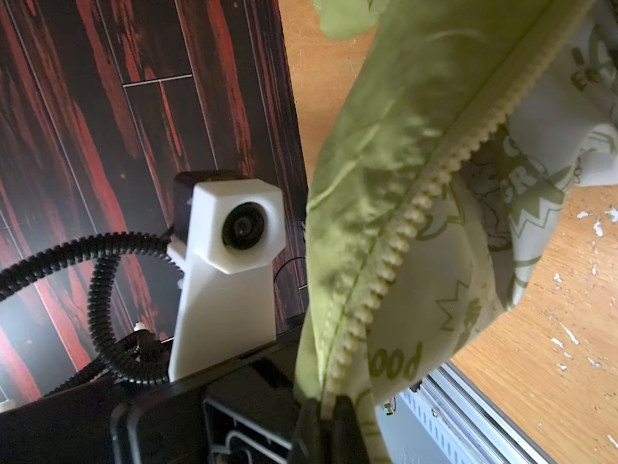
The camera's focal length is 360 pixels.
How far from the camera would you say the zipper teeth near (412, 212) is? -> 8.2 cm
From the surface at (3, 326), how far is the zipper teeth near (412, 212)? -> 79.3 cm
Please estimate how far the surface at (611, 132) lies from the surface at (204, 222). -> 16.6 cm
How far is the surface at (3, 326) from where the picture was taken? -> 64.1 cm
